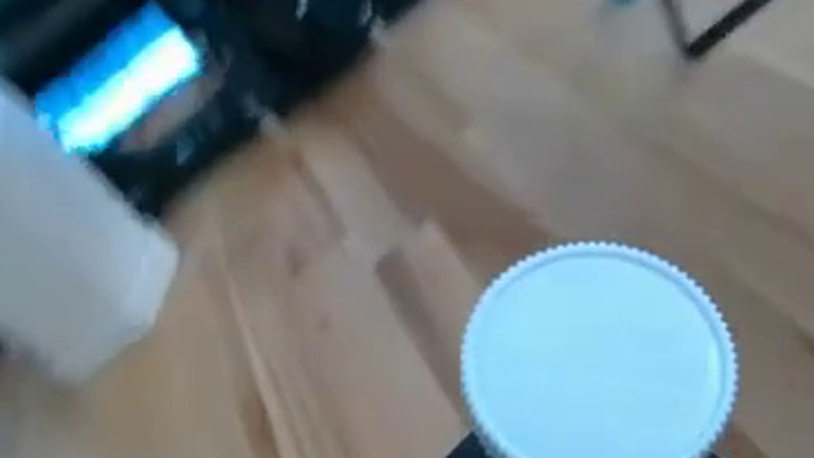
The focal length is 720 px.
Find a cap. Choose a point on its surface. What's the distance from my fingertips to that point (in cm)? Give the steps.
Where the fingertips would meet: at (577, 457), depth ≈ 10.9 cm
Cap: at (596, 344), depth ≈ 6.8 cm
Forward = object depth - fingertip depth = 6.8 - 10.9 = -4.1 cm
Right of the fingertips ≈ -0.2 cm
Down from the fingertips ≈ -1.8 cm
Straight-line distance = √(forward² + right² + down²) = √((-4.1)² + (-0.2)² + (-1.8)²) = 4.5 cm
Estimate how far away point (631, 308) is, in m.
0.070
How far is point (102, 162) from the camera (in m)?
0.520
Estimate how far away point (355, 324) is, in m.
0.386
